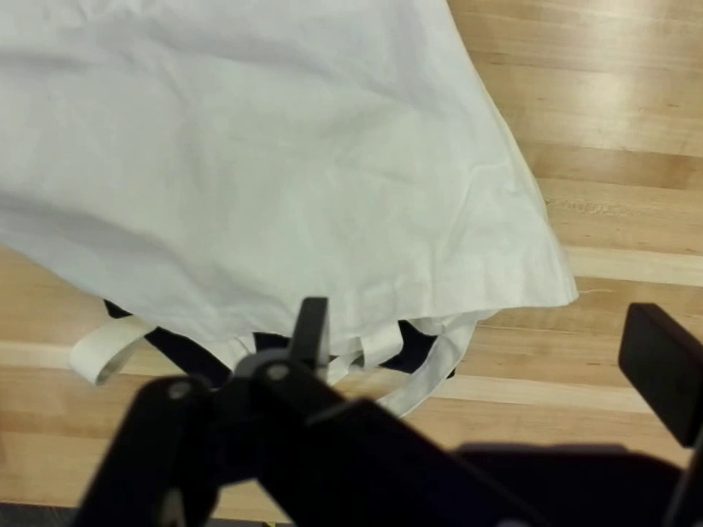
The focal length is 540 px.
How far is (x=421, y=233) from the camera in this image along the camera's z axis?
27.9 centimetres

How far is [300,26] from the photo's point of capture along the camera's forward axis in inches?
11.35

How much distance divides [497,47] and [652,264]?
0.213 meters

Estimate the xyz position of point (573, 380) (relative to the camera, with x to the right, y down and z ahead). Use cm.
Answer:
(19.8, 10.5, 46.8)

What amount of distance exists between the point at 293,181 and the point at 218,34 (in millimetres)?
87

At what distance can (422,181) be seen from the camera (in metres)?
0.279

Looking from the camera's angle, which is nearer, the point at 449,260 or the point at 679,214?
the point at 449,260

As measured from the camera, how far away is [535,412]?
484 mm

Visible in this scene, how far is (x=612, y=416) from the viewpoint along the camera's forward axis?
1.580 ft

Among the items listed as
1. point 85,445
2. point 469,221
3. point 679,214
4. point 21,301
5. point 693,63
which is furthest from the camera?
point 85,445

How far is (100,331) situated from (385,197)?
9.08 inches

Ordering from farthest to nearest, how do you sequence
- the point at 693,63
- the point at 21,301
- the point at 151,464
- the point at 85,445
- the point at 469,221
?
the point at 85,445, the point at 21,301, the point at 693,63, the point at 469,221, the point at 151,464

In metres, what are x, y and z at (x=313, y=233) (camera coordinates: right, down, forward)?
(-0.020, -0.016, 0.288)

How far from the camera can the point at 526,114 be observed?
1.241ft

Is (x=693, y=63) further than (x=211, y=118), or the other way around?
(x=693, y=63)

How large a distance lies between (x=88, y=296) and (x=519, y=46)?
39.2cm

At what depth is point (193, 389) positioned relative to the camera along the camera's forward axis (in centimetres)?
10.9

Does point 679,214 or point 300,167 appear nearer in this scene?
point 300,167

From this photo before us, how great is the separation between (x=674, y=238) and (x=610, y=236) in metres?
0.051

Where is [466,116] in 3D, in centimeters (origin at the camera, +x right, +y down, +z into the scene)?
(6.0, -7.6, 27.6)

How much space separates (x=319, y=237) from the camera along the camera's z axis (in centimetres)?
28.8

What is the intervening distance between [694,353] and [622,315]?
0.348 meters

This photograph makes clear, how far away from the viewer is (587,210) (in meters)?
0.404
